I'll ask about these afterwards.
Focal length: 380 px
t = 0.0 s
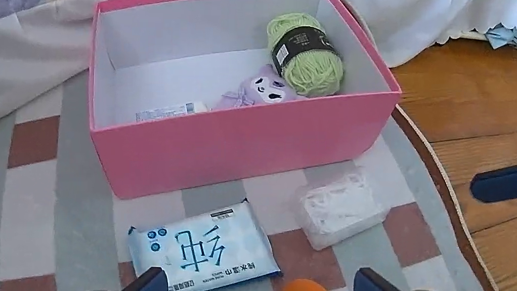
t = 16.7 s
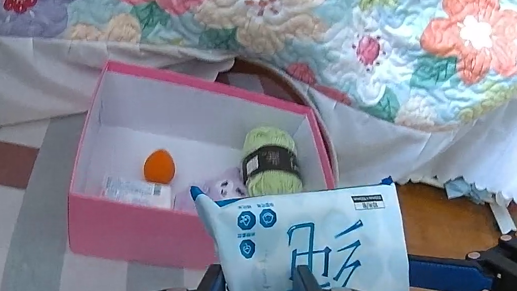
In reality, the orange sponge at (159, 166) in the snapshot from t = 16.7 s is 39 mm wide.
